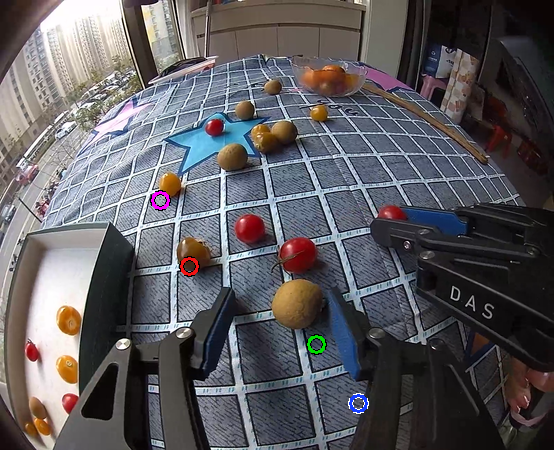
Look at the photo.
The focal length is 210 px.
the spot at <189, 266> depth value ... 129 millimeters
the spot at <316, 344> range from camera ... 111 millimeters
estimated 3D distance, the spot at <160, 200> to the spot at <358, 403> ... 216 millimeters
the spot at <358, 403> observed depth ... 89 millimeters
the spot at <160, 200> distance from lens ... 172 millimeters
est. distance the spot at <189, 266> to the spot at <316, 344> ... 91 millimeters
